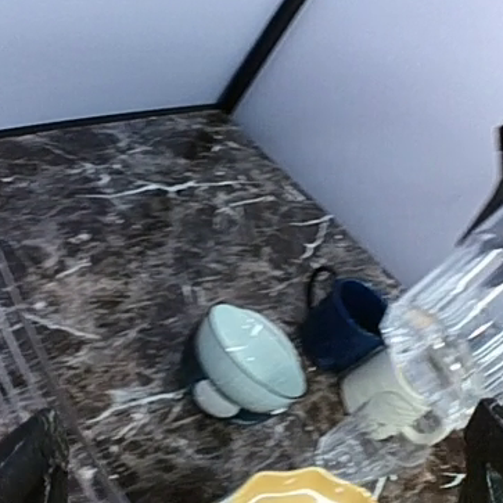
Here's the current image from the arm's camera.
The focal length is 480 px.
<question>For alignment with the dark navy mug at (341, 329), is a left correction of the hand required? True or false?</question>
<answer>false</answer>
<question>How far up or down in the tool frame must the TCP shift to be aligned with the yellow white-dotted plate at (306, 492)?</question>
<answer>The TCP, moving up or down in the gripper's own frame to center on the yellow white-dotted plate at (306, 492), needs to go 250 mm down.</answer>
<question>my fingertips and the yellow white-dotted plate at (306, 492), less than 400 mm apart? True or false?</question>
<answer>true</answer>
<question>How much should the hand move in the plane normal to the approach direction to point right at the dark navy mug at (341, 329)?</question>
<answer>To line the gripper up with the dark navy mug at (341, 329) in its own frame, it should move 88 mm right and 258 mm down.</answer>
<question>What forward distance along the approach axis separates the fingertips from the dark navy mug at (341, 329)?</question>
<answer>Along the tool axis, the dark navy mug at (341, 329) sits beyond the tool tip by 331 mm.</answer>
